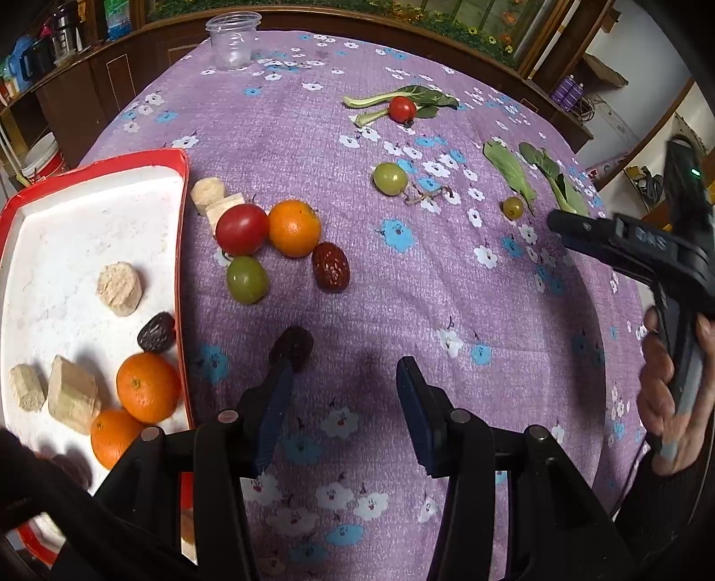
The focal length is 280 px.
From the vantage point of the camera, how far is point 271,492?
0.119 meters

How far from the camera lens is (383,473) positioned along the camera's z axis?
13.5 centimetres

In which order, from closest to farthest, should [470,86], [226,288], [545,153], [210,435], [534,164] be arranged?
[210,435]
[226,288]
[534,164]
[545,153]
[470,86]

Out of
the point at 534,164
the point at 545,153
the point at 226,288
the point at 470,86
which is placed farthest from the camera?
the point at 470,86

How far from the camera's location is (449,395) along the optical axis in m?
0.160

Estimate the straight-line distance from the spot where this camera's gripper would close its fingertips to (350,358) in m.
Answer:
0.028

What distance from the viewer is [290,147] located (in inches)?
8.59

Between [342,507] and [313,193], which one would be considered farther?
[313,193]

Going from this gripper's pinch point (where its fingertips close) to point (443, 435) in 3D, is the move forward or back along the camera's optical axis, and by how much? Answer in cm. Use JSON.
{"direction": "back", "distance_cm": 6.3}

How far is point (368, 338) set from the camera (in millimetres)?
165

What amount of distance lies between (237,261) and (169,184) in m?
0.106

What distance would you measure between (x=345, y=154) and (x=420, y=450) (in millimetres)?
233

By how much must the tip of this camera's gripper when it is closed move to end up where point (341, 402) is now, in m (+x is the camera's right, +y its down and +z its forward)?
(-0.001, 0.027, 0.017)

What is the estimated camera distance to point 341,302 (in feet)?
0.560

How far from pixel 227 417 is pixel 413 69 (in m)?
0.572

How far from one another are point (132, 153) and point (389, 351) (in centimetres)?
23.5

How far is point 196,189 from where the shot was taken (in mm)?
163

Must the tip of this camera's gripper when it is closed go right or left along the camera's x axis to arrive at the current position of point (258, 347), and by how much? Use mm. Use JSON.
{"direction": "left", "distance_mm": 48}

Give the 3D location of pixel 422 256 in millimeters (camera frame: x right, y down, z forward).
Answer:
(58, -27, 197)

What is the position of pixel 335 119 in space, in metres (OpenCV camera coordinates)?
(-0.009, -0.182, 0.247)

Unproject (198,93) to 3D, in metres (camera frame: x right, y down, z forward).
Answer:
(-0.180, -0.248, 0.238)

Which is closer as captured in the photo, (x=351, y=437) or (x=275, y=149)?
(x=351, y=437)

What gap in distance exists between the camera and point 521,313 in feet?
0.655

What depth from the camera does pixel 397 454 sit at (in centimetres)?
14.1

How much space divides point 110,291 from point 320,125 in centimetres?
23.5

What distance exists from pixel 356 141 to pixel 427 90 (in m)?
0.194
